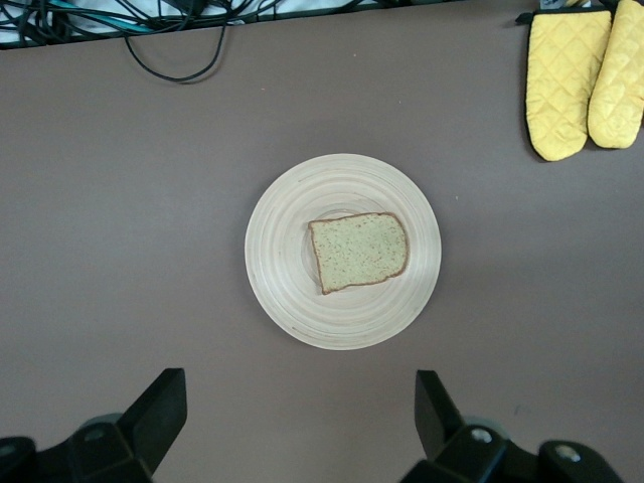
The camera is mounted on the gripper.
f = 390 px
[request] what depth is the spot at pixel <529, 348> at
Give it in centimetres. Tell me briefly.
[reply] Seen from the camera, the spot at pixel <529, 348> lies at a depth of 65.7 centimeters.
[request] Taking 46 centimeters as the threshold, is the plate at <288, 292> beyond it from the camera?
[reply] Yep.
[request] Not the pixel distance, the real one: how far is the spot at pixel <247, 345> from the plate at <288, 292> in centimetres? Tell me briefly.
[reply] The distance separating the spot at pixel <247, 345> and the plate at <288, 292> is roughly 11.8 centimeters.
